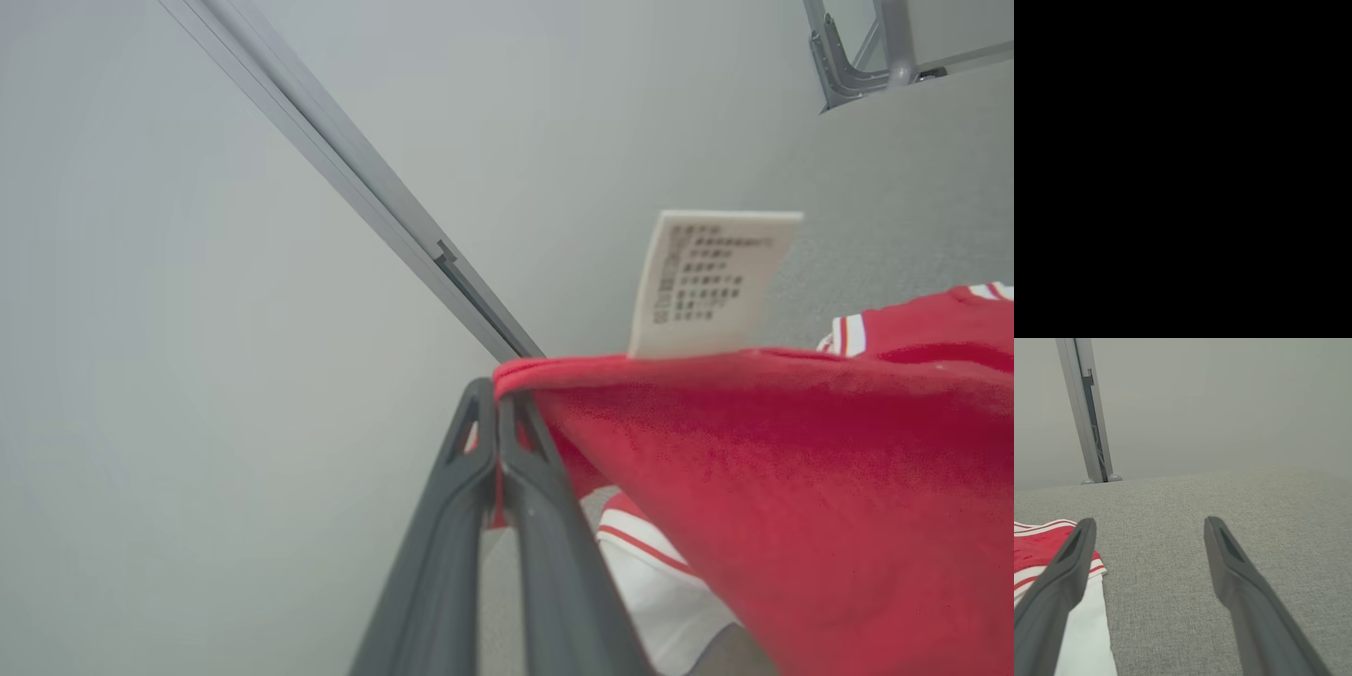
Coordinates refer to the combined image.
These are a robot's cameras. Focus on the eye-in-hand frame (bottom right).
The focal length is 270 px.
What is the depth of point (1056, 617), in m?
0.071
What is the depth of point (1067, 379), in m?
0.608
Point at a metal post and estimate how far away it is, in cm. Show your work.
Pixel: (1080, 392)
Edge pixels: (1066, 384), (1098, 378)
Apparent span = √((1098 − 1066)² + (384 − 378)²) = 33 px
Actual span ≈ 7.4 cm
Distance = focal length × actual span ÷ apparent span = 270 × 7.4 ÷ 33 = 60.5 cm
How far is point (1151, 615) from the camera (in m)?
0.198
